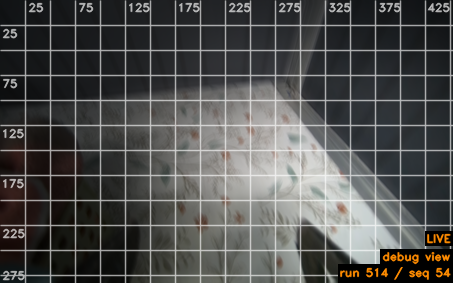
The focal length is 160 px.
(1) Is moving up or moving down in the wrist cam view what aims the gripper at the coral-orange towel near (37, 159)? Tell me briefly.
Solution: Up, toward the coral-orange towel near (37, 159).
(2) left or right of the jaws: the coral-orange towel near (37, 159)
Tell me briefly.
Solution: From what I can see, left.
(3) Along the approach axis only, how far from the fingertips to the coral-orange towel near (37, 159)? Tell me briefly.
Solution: Estimated 3.7 cm.
